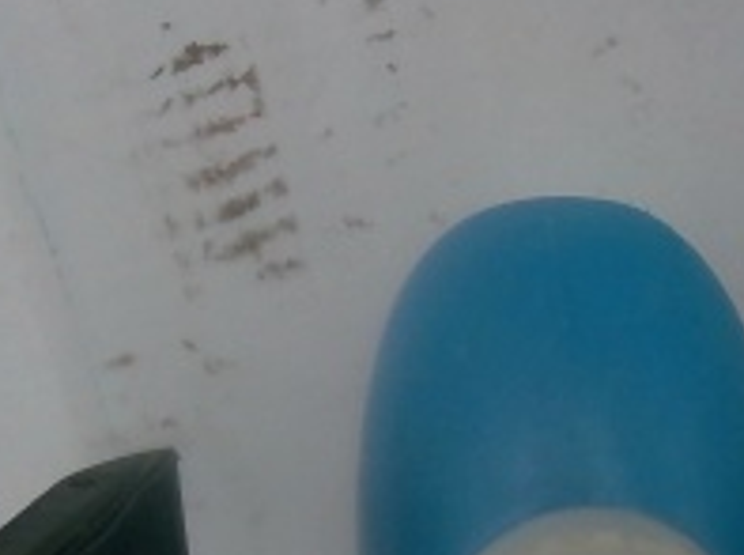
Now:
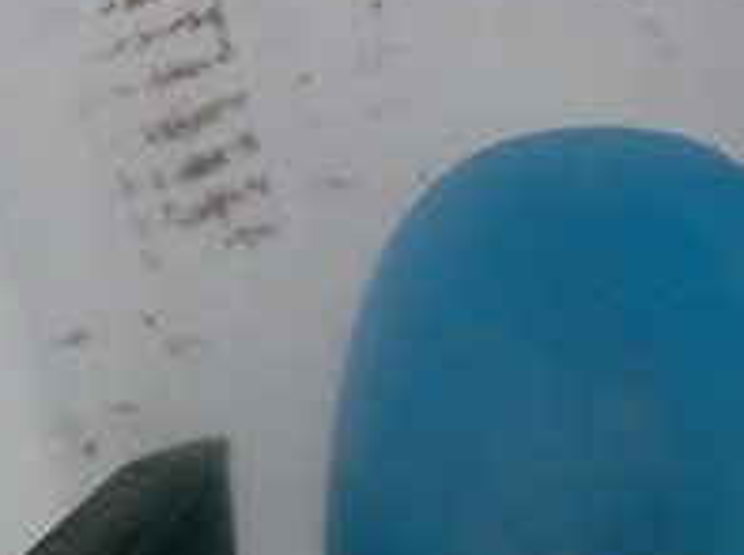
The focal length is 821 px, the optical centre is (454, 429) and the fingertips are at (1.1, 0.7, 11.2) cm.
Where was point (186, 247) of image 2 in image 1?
[223, 280]
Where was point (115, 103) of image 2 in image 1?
[161, 154]
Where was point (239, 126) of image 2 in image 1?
[270, 173]
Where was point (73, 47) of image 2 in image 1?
[126, 106]
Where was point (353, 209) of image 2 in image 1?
[371, 245]
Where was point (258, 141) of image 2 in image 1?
[287, 186]
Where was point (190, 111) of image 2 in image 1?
[227, 161]
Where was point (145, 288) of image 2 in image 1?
[185, 316]
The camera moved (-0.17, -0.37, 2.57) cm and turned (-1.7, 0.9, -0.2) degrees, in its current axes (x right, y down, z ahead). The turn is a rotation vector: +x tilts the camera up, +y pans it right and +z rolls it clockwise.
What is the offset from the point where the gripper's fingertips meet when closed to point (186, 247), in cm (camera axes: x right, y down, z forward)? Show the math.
Same point in image 1: (223, 280)
Lens distortion: small
Without the rotation = (223, 280) rotated by (1.7, -0.9, 0.2) degrees = (208, 253)
Disparity in x = 208 - 186 = 22 px
Pixels from centre = 208 - 454 = -246 px
Depth = (focal length * move right - pixels from centre * move ahead) / disparity = (821 * (-0.17) - (-246) * 2.57) / 22 = (-139.57 - (-632.22)) / 22 = 492.65 / 22 = 22.4 cm
Right of the camera = (x - centre x) * depth / focal length = (186 - 454) * 22.4 / 821 = -7.3 cm
Down from the camera = (y - centre y) * depth / focal length = (247 - 429) * 22.4 / 821 = -5.0 cm
From the fingertips = (right, down, depth) - fingertips = (-7.3, -5.0, 22.4) - (1.1, 0.7, 11.2) = (-8.4, -5.7, 11.2) cm
Would the fingertips close on that exact spot? no
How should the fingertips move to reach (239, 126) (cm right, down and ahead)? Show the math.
Same point in image 1: (270, 173)
Lens distortion: small, but the parallax is too slight for a reliable depth
Estimated depth: about 21.4 cm
Right of the camera = (x - centre x) * depth / focal length = (239 - 454) * 21.4 / 821 = -5.6 cm
Down from the camera = (y - centre y) * depth / focal length = (126 - 429) * 21.4 / 821 = -7.9 cm
From the fingertips = (right, down, depth) - fingertips = (-5.6, -7.9, 21.4) - (1.1, 0.7, 11.2) = (-6.7, -8.6, 10.2) cm
Would the fingertips close on that exact spot? no
